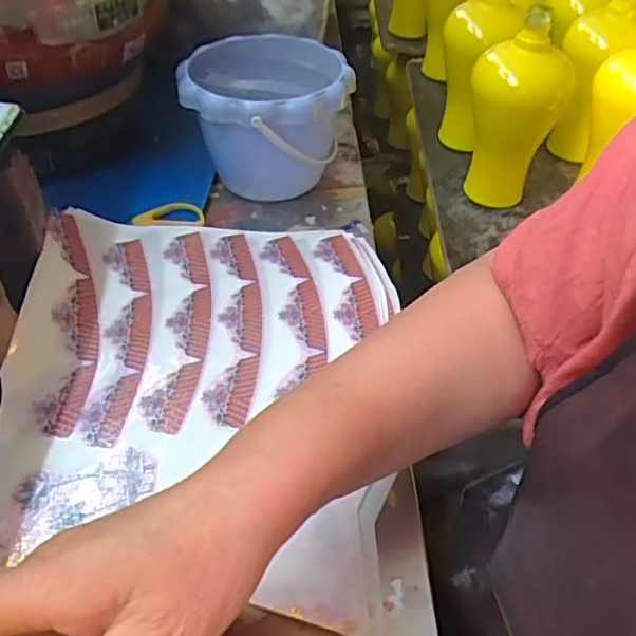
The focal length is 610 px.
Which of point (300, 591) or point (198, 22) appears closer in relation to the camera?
point (300, 591)

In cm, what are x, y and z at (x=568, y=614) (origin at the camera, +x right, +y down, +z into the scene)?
(9.1, 10.7, 22.2)

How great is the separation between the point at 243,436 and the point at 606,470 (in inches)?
5.75

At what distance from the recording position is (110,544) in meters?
0.210

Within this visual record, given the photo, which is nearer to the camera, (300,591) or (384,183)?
(300,591)

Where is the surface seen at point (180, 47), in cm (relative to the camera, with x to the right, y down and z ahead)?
(-17.2, -33.8, 76.6)

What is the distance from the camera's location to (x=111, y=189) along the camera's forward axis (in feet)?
2.146

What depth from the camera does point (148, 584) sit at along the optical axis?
20.7cm

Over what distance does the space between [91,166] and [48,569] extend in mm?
503

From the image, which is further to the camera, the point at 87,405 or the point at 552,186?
the point at 552,186

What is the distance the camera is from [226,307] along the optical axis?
0.496 meters

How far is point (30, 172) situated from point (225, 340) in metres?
0.191

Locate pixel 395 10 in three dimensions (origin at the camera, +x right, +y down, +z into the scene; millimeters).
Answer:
(163, -647, 1290)

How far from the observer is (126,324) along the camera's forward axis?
47.9 centimetres

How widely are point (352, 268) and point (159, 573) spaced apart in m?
0.365

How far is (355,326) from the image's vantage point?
1.587ft

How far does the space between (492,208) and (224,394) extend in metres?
0.457

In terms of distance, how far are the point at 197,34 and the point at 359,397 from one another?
0.646 meters

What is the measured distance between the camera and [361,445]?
27.2 centimetres

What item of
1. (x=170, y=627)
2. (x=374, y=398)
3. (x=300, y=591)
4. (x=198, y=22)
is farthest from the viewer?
(x=198, y=22)

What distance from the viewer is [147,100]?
0.629 metres

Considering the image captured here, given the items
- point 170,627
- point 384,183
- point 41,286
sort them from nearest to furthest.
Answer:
point 170,627, point 41,286, point 384,183

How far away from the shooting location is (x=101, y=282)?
50.3cm
